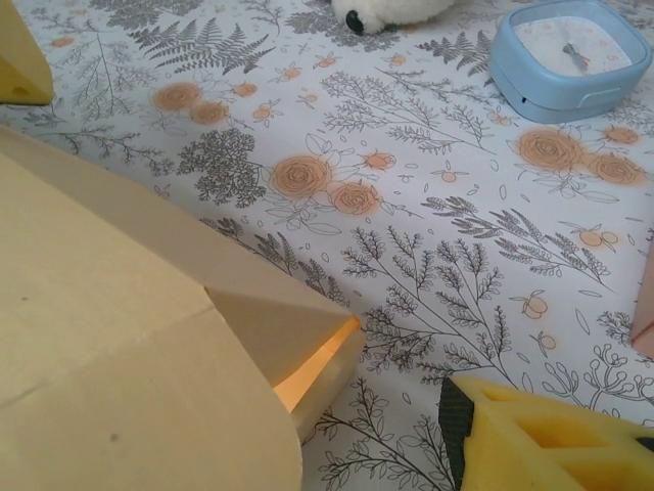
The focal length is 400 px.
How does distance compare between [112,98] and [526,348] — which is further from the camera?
[112,98]

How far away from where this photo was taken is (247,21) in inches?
16.01

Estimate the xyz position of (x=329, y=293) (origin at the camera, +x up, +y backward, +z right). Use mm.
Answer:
(-26, -215, 0)

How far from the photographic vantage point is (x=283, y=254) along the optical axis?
23.1 cm

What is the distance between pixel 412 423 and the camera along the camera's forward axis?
17.4 cm

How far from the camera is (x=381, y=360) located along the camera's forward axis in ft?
0.628

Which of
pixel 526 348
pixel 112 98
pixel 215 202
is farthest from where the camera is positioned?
pixel 112 98

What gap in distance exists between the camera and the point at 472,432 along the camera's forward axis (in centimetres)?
7.6

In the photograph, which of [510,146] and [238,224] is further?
[510,146]

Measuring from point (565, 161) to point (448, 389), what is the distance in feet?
0.787

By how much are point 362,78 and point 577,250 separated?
21.5 cm

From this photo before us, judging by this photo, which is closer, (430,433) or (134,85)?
(430,433)

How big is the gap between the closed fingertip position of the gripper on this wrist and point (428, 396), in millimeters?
103

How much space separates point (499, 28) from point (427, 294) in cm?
21.9

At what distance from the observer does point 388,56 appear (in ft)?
1.164

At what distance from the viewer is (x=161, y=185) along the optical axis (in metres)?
0.269

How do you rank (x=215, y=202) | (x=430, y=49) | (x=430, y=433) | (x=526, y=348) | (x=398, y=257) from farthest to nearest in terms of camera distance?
(x=430, y=49)
(x=215, y=202)
(x=398, y=257)
(x=526, y=348)
(x=430, y=433)

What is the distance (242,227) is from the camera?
0.802 feet

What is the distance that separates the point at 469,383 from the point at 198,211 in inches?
8.25

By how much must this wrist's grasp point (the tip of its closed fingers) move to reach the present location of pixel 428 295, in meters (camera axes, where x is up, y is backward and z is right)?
(0.009, -0.118, 0.051)

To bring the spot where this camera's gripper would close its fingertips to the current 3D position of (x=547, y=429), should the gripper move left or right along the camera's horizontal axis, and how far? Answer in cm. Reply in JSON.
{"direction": "right", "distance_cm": 3.8}

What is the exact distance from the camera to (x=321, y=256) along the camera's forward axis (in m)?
0.229

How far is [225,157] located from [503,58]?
21.7cm

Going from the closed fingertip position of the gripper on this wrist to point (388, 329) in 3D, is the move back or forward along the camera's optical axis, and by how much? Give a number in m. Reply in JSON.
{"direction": "forward", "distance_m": 0.107}

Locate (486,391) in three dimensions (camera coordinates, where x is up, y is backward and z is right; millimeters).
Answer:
(-30, -81, 32)

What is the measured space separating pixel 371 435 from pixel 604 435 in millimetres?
123

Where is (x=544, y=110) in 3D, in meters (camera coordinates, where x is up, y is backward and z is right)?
(0.096, -0.282, 0.153)
